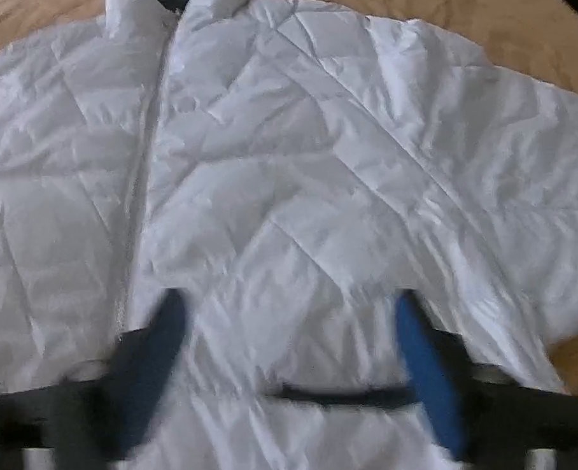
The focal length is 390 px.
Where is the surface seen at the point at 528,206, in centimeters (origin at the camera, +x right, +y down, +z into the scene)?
(19.4, -1.9, 27.4)

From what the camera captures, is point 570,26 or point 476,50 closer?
point 476,50

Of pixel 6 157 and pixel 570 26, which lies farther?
pixel 570 26

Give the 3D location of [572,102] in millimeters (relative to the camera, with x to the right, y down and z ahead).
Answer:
(319, -139, 333)

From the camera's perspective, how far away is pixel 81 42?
363 millimetres

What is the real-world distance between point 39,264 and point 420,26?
0.391 m

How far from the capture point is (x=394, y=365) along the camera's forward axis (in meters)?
0.209

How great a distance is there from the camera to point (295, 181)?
0.922ft

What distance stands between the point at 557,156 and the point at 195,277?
1.103ft

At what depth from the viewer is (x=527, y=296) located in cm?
23.1

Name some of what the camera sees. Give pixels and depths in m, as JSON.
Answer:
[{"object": "dark pocket slit", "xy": [337, 395], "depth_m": 0.201}, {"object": "white quilted jacket", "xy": [294, 131], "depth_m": 0.305}]

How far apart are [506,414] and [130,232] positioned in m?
0.261

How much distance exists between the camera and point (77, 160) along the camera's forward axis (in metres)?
0.286

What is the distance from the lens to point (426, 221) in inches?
10.34

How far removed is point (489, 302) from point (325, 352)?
110 mm

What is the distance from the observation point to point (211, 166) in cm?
29.0

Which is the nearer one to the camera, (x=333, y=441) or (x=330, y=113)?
(x=333, y=441)

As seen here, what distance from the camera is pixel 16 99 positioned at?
1.049ft
